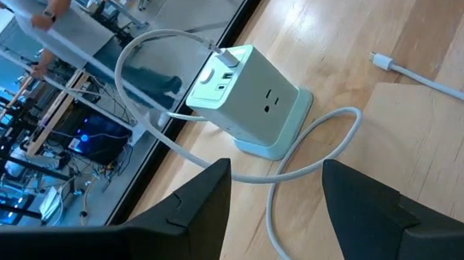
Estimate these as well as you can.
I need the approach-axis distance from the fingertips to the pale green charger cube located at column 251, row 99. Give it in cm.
Roughly 13.4 cm.
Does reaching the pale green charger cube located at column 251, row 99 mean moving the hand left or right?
Left.
